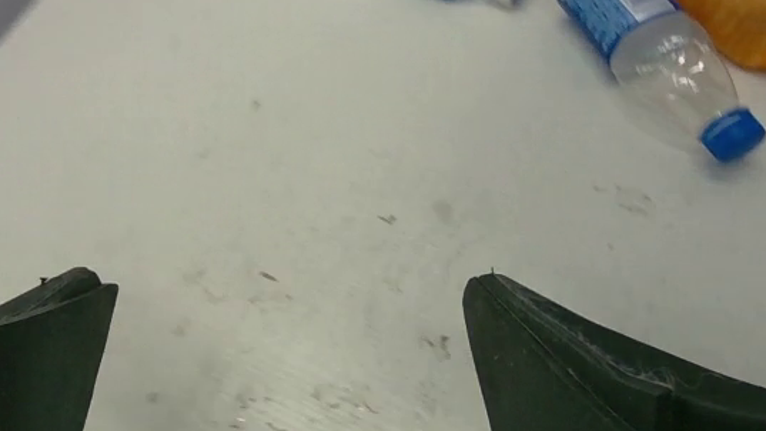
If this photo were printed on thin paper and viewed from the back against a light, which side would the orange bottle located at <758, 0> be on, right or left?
Left
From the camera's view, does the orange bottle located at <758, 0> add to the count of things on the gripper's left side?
No
